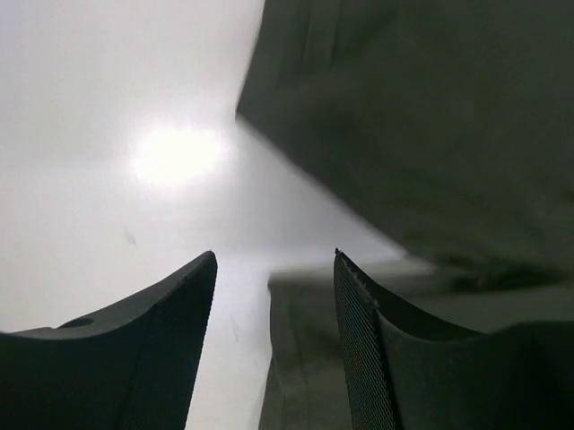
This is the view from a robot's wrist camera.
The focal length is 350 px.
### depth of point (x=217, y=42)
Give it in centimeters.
The camera is 22.2 cm from point (x=217, y=42).

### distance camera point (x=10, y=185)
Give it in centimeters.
Depth: 24.6 cm.

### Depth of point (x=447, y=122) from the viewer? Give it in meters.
0.233 m.

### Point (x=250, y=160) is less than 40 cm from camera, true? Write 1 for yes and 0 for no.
1

